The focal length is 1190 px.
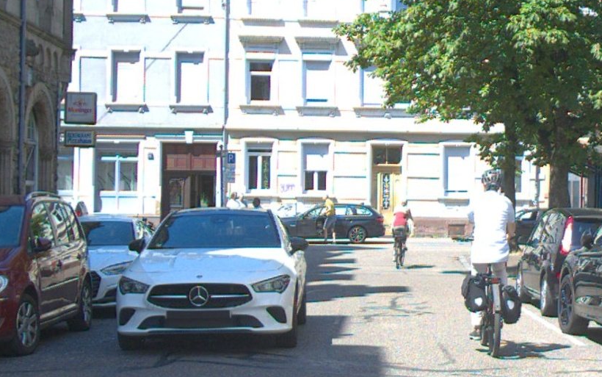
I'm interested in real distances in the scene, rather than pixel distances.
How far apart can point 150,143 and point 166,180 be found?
1605mm

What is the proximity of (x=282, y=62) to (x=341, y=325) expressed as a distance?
36.2 meters

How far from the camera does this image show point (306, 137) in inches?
1994

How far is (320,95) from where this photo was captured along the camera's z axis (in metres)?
50.8

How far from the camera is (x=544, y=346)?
1303 cm

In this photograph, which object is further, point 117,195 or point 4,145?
point 117,195

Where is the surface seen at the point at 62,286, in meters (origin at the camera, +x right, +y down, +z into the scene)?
(-2.61, 1.04, 13.66)

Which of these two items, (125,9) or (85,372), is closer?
(85,372)

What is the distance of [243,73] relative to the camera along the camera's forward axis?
5081 centimetres

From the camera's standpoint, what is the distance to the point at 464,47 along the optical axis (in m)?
21.8

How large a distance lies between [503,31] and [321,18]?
97.0 ft

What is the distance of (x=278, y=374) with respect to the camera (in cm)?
1052

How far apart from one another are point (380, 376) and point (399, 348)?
7.72 ft

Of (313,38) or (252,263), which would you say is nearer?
(252,263)

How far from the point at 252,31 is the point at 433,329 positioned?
37158 millimetres

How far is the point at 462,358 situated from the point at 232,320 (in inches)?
89.5

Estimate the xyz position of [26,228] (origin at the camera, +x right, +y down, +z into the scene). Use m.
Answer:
(-2.85, 0.40, 12.98)

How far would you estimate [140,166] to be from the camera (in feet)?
167

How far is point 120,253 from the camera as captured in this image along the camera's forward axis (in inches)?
686

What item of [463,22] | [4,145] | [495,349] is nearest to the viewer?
[495,349]

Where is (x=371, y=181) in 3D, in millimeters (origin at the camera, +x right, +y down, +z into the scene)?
(2978, -260, 50521)

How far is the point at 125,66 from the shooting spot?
51256mm

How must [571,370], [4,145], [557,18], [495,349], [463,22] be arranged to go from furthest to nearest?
[4,145], [463,22], [557,18], [495,349], [571,370]
